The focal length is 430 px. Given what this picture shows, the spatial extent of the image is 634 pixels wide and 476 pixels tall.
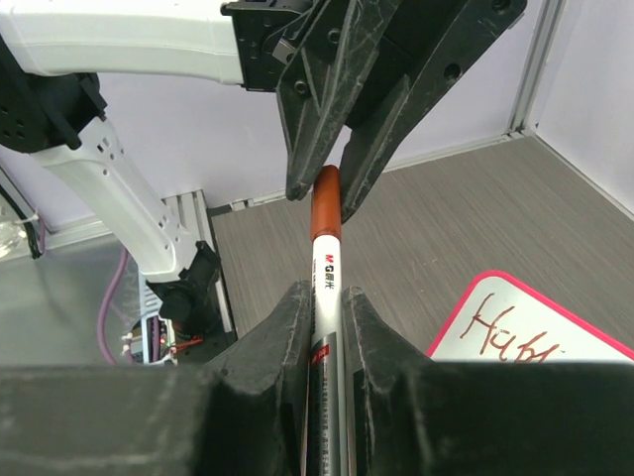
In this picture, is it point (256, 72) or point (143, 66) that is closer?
point (256, 72)

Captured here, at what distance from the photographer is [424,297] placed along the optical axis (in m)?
0.65

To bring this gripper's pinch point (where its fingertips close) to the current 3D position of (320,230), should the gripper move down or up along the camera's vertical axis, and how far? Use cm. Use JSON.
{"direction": "up", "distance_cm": 2.3}

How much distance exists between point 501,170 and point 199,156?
1.945ft

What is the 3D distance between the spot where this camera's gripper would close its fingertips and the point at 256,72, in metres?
0.20

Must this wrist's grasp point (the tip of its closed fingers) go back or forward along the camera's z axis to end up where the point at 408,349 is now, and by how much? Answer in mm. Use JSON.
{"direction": "back", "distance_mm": 60}

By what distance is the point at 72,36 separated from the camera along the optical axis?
31.7 centimetres

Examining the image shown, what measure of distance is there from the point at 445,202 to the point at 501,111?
320 millimetres

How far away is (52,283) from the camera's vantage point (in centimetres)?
72.5

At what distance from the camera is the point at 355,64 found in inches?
6.67

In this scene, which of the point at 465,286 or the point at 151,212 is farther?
the point at 465,286

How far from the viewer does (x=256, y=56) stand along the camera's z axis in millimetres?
289

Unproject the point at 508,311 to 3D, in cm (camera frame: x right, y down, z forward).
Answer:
(17.5, 6.7, 38.0)

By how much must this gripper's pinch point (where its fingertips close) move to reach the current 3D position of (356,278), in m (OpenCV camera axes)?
(0.060, 0.045, 0.540)

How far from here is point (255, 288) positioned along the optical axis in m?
0.69

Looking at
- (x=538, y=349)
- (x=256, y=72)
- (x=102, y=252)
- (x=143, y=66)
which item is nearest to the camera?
(x=256, y=72)

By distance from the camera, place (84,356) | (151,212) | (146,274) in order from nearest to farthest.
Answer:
(151,212)
(146,274)
(84,356)

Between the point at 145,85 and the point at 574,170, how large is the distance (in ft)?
2.66

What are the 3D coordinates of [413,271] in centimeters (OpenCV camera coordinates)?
(15.7, 5.4, 68.6)

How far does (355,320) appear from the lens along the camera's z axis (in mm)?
107

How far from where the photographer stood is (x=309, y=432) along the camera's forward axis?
0.10 m

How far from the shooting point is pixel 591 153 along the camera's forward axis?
80.7 centimetres

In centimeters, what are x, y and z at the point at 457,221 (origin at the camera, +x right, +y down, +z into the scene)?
(25.2, -2.9, 75.7)

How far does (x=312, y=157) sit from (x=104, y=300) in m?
0.62

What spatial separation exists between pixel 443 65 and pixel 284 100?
7.6 cm

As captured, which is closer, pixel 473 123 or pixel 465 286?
pixel 465 286

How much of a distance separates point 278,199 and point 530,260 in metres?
0.48
